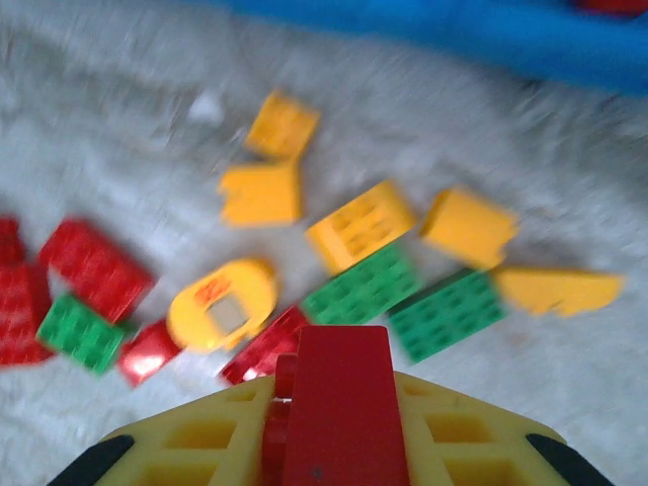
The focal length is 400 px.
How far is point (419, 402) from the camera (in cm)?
7.4
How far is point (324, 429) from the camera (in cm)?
6.5
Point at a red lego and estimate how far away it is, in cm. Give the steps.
Location: (104, 277)
Edge pixels: (53, 234), (135, 303)
Size in the image = sqrt((135 - 53)^2 + (303 - 234)^2) = 107 px
True size ≈ 6.5 cm
Depth = focal length * true size / size in the image = 400 * 6.5 / 107 = 24.3 cm
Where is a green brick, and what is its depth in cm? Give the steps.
Location: (460, 306)
Edge pixels: (399, 337), (493, 288)
Size in the image = sqrt((493 - 399)^2 + (337 - 288)^2) = 106 px
True size ≈ 6.0 cm
Depth = focal length * true size / size in the image = 400 * 6.0 / 106 = 22.6 cm
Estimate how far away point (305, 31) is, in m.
0.239
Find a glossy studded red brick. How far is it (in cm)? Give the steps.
Location: (145, 354)
Edge pixels: (123, 373), (169, 335)
Size in the image = sqrt((169 - 123)^2 + (373 - 335)^2) = 60 px
True size ≈ 3.5 cm
Depth = focal length * true size / size in the image = 400 * 3.5 / 60 = 23.3 cm
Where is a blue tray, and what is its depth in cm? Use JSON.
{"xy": [548, 39], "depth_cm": 18.2}
